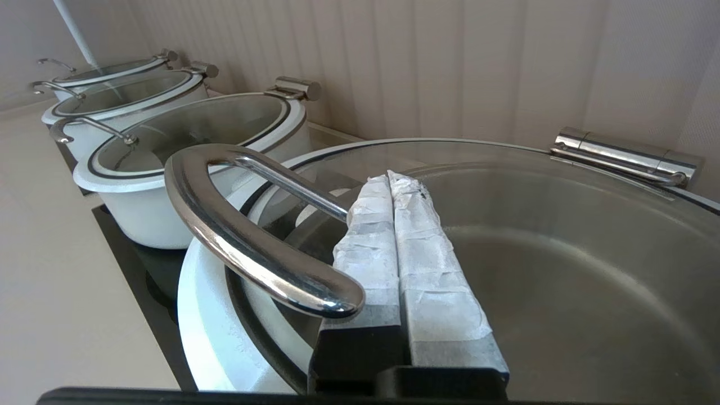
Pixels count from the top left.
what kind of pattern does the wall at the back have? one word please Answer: striped
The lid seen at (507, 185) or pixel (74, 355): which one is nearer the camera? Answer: the lid seen at (507, 185)
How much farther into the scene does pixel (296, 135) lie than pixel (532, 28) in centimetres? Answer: 15.7 cm
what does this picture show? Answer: a gripper with taped fingers is at the shiny curved handle of a big round lidded pot, with more white pots lined up behind it.
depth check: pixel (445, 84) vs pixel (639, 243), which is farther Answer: pixel (445, 84)
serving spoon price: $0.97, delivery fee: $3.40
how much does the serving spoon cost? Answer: the serving spoon costs $0.97.
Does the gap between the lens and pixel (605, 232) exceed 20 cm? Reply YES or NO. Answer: YES
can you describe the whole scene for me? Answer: a row of round white containers with clear lids, metal hinges and curved metal handles stands on a light surface along a pale wall with vertical lines. the gripper's two fingers, wrapped in whitish tape, are right by the handle of the nearest one.
